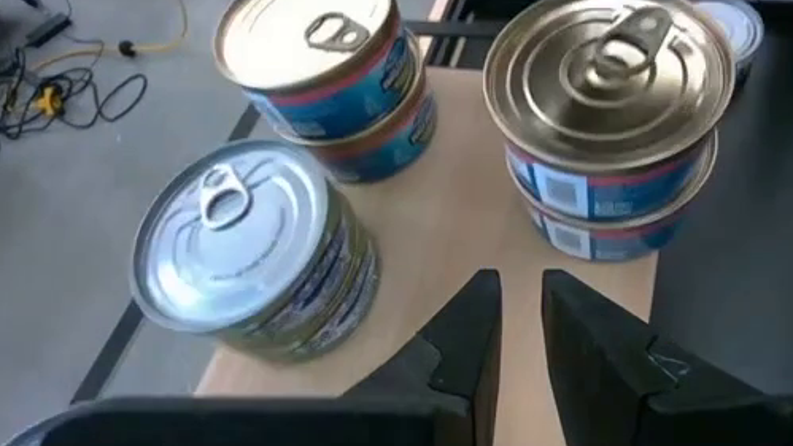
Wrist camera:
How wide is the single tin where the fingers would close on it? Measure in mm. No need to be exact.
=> 102 mm
